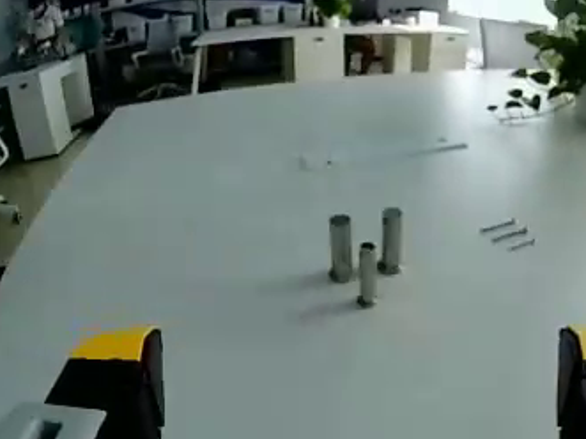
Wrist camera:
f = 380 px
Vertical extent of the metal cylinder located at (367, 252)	0.059m.
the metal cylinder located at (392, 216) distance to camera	0.332m.
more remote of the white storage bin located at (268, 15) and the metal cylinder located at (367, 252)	The white storage bin.
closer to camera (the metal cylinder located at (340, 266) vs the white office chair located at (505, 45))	The metal cylinder.
